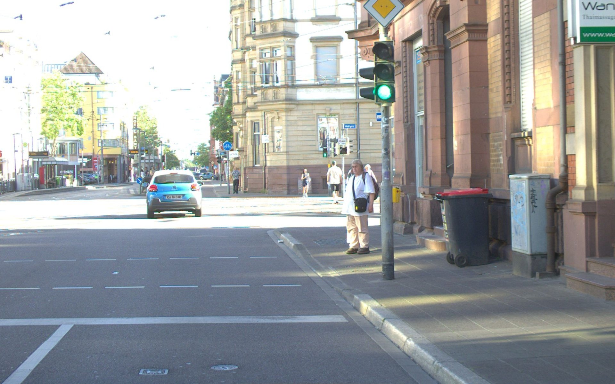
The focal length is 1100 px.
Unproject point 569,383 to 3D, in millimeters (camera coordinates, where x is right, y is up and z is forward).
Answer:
(1808, -1326, 7507)

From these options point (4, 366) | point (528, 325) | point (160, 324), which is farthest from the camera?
point (160, 324)

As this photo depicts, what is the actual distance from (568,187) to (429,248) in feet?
19.1

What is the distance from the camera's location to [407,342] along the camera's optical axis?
31.9 feet

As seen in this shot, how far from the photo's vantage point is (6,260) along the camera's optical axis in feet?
62.3

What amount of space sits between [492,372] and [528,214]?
20.1ft

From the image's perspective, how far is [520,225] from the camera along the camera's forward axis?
46.1ft

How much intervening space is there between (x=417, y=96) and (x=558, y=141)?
8416mm

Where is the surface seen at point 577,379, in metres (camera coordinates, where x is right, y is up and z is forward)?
(1.91, -1.33, 7.71)

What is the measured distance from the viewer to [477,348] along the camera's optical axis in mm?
9186

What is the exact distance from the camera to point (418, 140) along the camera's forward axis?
72.4 feet

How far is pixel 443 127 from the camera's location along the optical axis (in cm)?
1966

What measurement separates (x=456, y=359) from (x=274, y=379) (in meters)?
1.46

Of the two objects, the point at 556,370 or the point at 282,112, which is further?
the point at 282,112

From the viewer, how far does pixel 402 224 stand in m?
25.2

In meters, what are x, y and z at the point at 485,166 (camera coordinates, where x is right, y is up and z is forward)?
(2.75, 0.33, 16.77)

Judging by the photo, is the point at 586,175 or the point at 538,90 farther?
the point at 538,90

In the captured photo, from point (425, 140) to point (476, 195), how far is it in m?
6.72

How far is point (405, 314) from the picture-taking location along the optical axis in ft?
36.8

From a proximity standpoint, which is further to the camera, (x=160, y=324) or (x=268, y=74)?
(x=268, y=74)

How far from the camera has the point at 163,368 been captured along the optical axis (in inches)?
343

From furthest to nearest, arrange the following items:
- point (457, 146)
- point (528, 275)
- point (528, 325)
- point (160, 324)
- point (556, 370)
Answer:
1. point (457, 146)
2. point (528, 275)
3. point (160, 324)
4. point (528, 325)
5. point (556, 370)

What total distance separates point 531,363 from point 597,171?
4602mm
